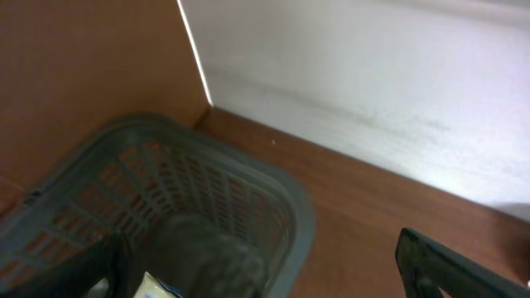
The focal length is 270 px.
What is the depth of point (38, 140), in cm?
36.7
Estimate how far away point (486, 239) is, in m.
0.54
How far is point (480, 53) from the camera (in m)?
0.37
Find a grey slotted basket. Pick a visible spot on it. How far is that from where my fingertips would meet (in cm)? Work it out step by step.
Where the fingertips would meet: pixel (263, 244), depth ≈ 9.5 cm
Grey slotted basket: pixel (150, 170), depth ≈ 42.0 cm
Forward = object depth - fingertip depth = 42.0 - 9.5 = 32.5 cm
Right of the fingertips ≈ -18.0 cm
Down from the fingertips ≈ -0.2 cm
Distance = √(forward² + right² + down²) = √(32.5² + (-18.0)² + (-0.2)²) = 37.2 cm
